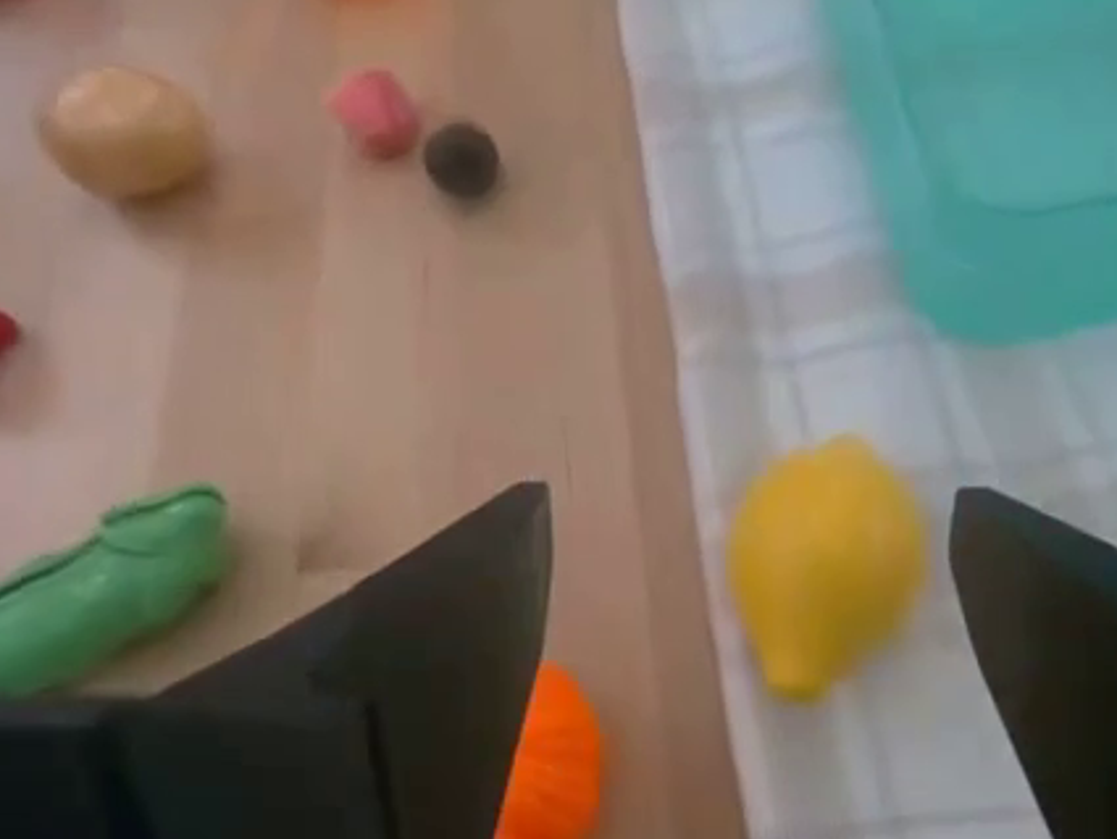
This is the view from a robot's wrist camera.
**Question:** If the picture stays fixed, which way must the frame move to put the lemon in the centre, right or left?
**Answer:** Right.

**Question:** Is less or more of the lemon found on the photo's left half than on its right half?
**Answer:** Less.

